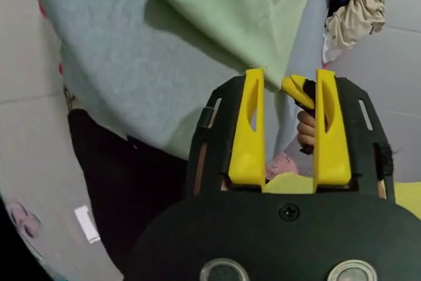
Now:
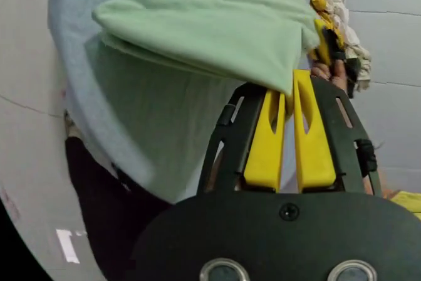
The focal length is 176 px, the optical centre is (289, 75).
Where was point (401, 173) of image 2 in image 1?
[404, 117]
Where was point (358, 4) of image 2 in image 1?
out of view
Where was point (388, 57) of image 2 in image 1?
[399, 1]
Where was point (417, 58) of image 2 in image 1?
out of view
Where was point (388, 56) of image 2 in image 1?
[400, 1]
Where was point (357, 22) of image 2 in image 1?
out of view
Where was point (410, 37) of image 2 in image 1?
out of view
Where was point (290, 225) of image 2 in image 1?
on the gripper
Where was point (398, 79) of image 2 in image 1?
[408, 25]
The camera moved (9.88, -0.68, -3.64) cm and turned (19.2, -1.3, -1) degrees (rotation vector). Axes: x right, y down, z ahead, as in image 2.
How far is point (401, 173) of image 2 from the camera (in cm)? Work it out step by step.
Match in image 1: (404, 117)
Lens distortion: too large to triangulate
Depth: about 108.7 cm
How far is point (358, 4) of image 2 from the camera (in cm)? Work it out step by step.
Match in image 1: out of view, so can't triangulate
Depth: about 145.6 cm
